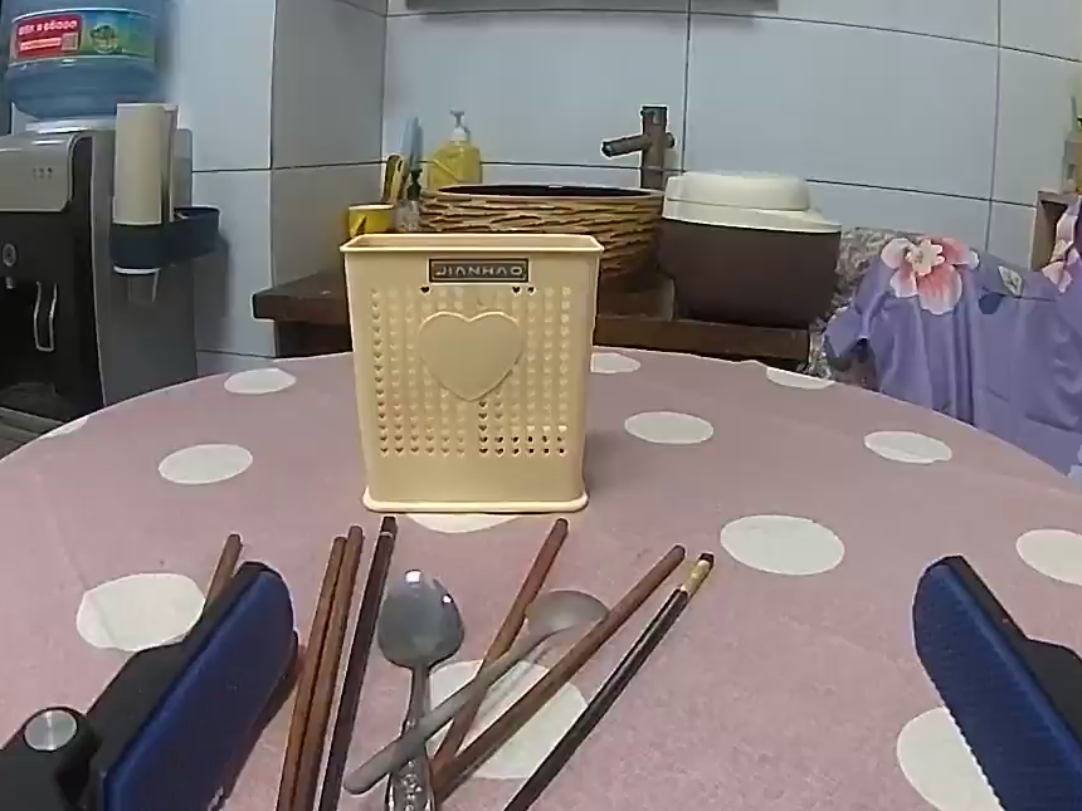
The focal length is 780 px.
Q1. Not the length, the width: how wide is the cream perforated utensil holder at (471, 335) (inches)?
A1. The cream perforated utensil holder at (471, 335) is roughly 5.2 in across.

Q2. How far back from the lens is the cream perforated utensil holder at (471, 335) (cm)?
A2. Relative to the camera, the cream perforated utensil holder at (471, 335) sits at a depth of 41.6 cm.

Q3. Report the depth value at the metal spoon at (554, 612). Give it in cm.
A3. The metal spoon at (554, 612) appears at a camera distance of 33.2 cm.

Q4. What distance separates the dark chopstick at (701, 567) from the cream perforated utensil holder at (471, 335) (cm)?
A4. The direct distance between the dark chopstick at (701, 567) and the cream perforated utensil holder at (471, 335) works out to 17.4 cm.

